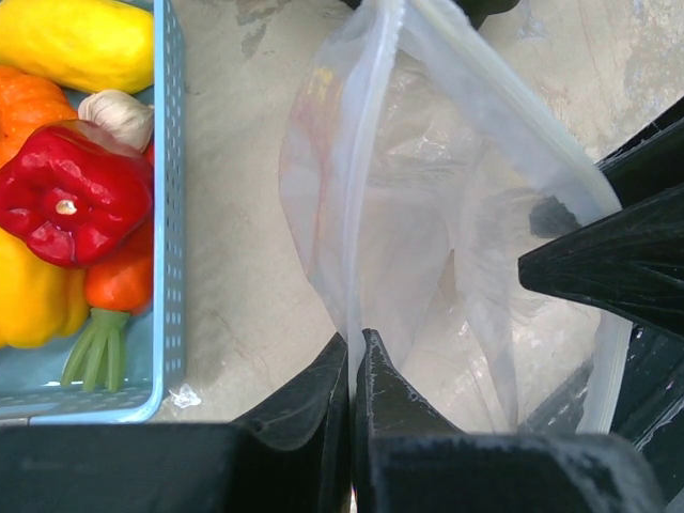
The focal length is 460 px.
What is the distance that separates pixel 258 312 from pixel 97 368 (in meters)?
0.106

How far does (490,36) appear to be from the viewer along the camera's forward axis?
394 mm

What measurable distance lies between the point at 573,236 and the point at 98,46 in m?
0.318

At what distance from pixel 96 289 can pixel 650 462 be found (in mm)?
425

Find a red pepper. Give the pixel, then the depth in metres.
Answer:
[68, 192], 0.250 metres

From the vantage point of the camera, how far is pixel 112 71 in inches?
12.56

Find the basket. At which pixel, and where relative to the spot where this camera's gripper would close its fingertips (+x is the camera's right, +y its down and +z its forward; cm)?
(168, 214), offset (-11.3, -5.1, 14.7)

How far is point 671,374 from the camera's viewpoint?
356mm

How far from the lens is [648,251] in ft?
0.372

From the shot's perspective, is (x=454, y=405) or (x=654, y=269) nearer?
(x=654, y=269)

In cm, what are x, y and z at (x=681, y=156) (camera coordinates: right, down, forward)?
(9.7, -2.9, 12.2)

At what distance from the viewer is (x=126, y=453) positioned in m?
0.033

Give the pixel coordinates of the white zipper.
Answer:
(372, 119)

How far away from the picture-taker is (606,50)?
15.76 inches

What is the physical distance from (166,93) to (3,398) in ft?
0.716

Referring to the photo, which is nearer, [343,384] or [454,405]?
[343,384]

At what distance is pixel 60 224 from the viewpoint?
0.258m

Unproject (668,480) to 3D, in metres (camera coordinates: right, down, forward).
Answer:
(0.261, 0.179, 0.342)

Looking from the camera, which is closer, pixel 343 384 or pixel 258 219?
pixel 343 384

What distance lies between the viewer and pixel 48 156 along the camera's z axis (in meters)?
0.242
